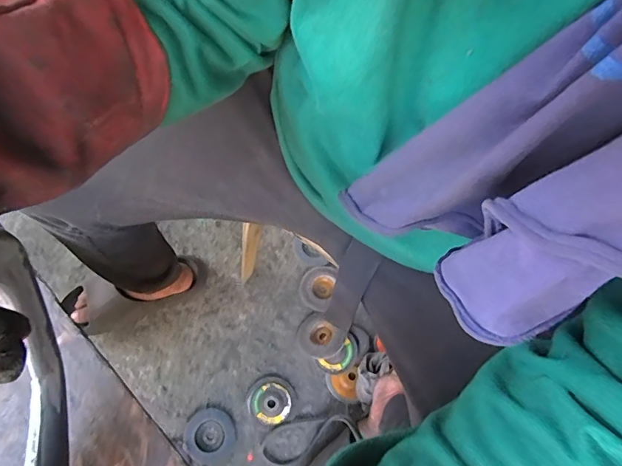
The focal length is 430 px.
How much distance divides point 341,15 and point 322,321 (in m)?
0.70

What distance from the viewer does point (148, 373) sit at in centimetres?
81.5

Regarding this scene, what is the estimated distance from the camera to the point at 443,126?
224 mm

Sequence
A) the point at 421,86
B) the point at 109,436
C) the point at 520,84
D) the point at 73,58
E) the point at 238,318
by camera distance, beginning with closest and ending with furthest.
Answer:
the point at 520,84, the point at 73,58, the point at 421,86, the point at 109,436, the point at 238,318

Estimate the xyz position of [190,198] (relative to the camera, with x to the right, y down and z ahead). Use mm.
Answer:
(-122, -34, 422)

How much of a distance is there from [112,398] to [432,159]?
1.214 feet

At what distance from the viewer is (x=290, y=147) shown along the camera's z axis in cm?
37.1

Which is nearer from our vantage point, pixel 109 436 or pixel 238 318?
pixel 109 436

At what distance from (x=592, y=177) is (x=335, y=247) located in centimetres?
27.2

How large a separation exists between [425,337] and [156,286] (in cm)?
55.4

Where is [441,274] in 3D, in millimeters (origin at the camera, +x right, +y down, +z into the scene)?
(64, 21, 218)

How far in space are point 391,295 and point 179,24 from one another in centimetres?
26.0

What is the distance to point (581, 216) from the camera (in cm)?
14.6

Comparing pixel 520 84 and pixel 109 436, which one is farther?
pixel 109 436

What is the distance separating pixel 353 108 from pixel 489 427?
0.20 meters

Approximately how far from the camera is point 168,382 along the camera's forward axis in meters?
0.81

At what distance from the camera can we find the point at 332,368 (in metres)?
0.83

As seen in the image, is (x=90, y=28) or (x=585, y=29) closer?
(x=585, y=29)

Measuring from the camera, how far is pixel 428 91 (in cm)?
24.8

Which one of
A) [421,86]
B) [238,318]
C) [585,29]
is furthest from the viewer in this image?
[238,318]

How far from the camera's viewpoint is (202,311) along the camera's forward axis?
34.41 inches

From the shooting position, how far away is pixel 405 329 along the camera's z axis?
35.9 centimetres

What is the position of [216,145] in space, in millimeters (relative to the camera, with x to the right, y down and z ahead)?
(-93, -83, 408)
